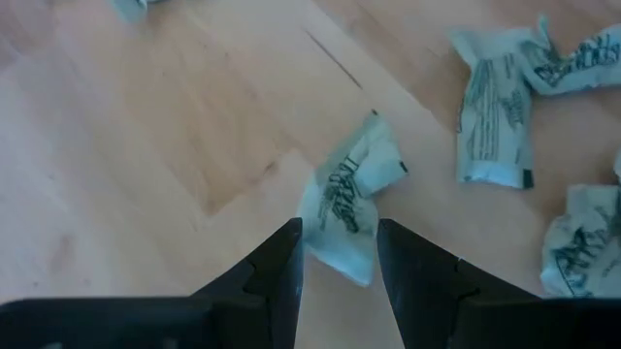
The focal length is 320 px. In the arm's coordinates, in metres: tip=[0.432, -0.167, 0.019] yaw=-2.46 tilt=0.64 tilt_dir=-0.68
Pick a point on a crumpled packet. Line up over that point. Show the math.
Crumpled packet: at (348, 198)
Spot straight below the gripper: (342, 232)
Gap right in the image ≈ 0.003 m
Gap up in the image ≈ 0.012 m
Image right, in the arm's axes = (cos(yaw), sin(yaw)) = (cos(-2.46), sin(-2.46)) = (-0.777, -0.630)
Image up, in the arm's axes = (-sin(yaw), cos(yaw)) = (0.630, -0.777)
Move = gap right × image right + gap up × image up = 0.003 × (-0.777, -0.630) + 0.012 × (0.630, -0.777) = (0.005, -0.011) m
Target = tip + move = (0.432, -0.167) + (0.005, -0.011) = (0.437, -0.178) m
Distance to move = √(0.005² + (-0.011)²) = 0.012 m
Already lined up (within 0.02 m)? 0.012 < 0.02, so yes
